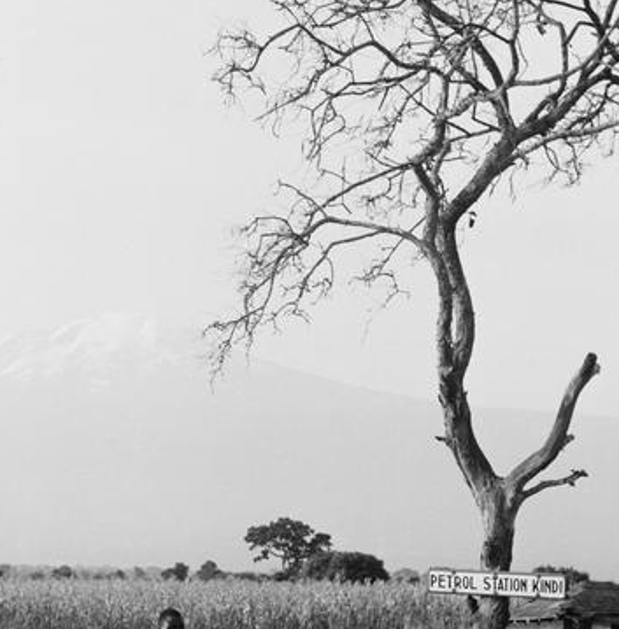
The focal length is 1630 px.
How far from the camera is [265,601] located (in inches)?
1426

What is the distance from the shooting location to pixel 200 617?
35.0 meters

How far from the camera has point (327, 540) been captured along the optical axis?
63759mm

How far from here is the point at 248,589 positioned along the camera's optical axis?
4082 centimetres

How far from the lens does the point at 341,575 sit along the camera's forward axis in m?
50.9

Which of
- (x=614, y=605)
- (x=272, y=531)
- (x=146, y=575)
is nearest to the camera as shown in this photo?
(x=614, y=605)

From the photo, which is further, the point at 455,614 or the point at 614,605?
the point at 455,614

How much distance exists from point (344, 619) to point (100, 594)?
6412mm

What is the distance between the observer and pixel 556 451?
11870mm

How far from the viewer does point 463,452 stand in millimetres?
12118

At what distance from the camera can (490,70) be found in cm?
1250

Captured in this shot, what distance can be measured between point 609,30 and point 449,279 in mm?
2223

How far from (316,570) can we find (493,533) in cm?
4563

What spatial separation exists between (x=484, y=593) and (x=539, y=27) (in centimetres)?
435

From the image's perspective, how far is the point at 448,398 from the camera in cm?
1208

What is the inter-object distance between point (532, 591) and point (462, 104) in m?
3.82

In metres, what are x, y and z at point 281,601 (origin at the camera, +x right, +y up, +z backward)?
(-0.63, -6.43, -36.33)

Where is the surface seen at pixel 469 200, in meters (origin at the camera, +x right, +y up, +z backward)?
(1.18, 0.84, -12.16)

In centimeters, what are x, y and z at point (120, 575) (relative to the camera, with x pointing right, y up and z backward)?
(-766, -1058, -6559)

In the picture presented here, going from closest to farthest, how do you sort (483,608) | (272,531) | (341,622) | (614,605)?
(483,608) → (614,605) → (341,622) → (272,531)

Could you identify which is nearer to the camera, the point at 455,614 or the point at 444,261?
the point at 444,261

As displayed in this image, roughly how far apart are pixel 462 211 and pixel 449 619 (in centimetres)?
2542

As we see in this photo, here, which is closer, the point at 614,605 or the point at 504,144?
the point at 504,144
